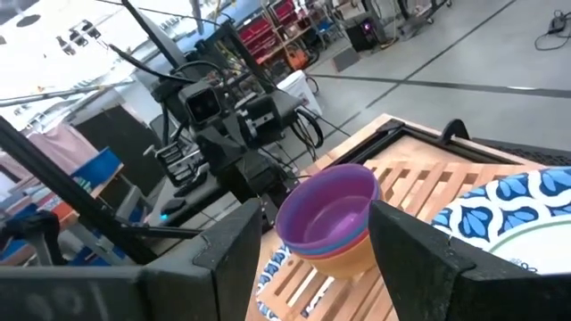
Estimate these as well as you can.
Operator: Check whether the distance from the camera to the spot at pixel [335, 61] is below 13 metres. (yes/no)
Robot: Yes.
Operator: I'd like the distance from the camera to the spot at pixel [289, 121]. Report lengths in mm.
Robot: Approx. 1092 millimetres.
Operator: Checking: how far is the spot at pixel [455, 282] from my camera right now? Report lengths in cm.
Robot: Approx. 6.0 centimetres.
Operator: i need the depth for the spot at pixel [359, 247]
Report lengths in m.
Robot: Approx. 0.266 metres.
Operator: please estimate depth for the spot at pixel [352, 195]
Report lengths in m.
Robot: Approx. 0.344 metres.
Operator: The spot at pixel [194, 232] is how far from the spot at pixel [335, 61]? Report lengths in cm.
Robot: Approx. 522.0 centimetres.
